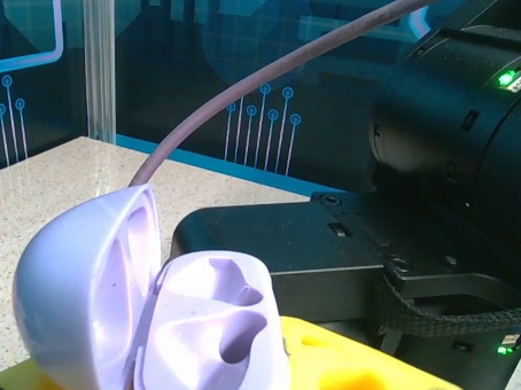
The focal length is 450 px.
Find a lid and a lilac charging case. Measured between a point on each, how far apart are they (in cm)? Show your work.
Lid: pixel (87, 271), depth: about 5.7 cm
Lilac charging case: pixel (187, 332), depth: about 6.6 cm
Gap across the image: about 1.6 cm
Depth gap = 6.6 - 5.7 = 0.9 cm
Total distance = sqrt(gap across the image^2 + depth gap^2) = sqrt(1.6^2 + 0.9^2) = 1.8 cm
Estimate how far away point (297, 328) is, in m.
0.079
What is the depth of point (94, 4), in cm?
74.9
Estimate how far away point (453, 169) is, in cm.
12.5
